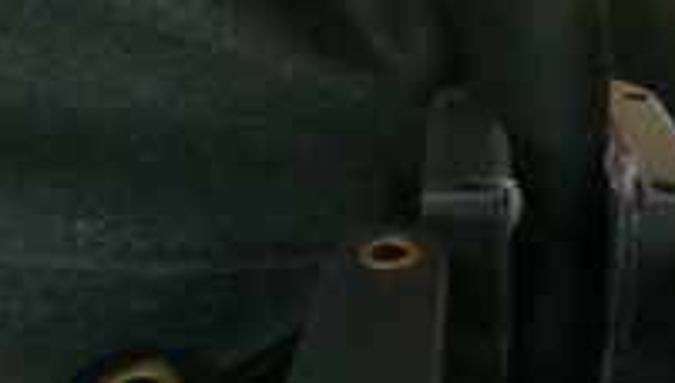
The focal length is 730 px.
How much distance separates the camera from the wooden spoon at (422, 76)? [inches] can't see any wooden spoon
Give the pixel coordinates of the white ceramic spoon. white ceramic spoon not visible
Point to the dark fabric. (172, 8)
